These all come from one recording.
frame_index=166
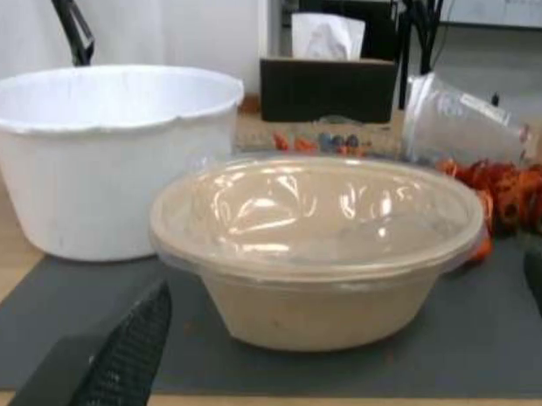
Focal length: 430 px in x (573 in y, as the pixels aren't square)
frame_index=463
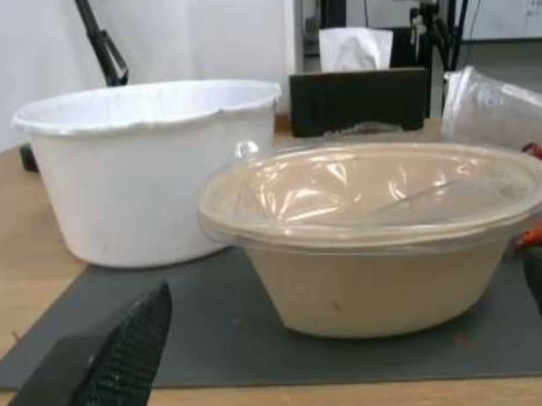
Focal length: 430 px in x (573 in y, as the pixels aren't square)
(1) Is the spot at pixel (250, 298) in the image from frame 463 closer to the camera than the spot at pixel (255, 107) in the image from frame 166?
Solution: Yes
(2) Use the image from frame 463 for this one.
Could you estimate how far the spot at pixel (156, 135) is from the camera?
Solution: About 30.0 cm
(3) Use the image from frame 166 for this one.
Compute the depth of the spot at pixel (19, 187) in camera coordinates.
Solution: About 33.8 cm
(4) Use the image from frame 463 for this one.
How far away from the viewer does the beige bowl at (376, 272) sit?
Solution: About 20.1 cm
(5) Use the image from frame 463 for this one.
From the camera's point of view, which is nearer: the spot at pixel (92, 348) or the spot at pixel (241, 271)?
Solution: The spot at pixel (92, 348)
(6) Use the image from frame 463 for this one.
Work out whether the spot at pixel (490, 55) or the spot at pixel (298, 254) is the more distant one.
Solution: The spot at pixel (490, 55)
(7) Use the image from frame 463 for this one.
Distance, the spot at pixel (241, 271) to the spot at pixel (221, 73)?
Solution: About 50.8 cm
